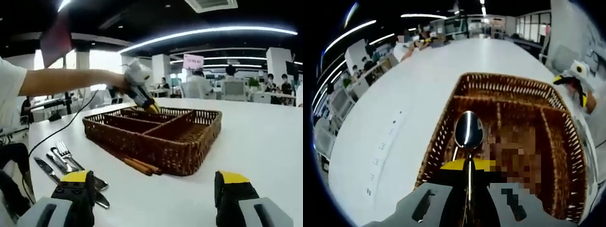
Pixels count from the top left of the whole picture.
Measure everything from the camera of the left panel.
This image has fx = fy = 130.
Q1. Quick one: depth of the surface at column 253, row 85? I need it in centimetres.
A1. 234.1

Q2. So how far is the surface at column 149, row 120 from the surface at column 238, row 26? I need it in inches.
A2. 133.7

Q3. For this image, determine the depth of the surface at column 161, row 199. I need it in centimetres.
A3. 13.5

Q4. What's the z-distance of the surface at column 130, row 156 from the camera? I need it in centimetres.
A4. 23.8

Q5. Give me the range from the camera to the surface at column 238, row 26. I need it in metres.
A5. 2.108

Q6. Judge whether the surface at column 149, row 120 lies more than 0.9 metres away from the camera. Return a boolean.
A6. False

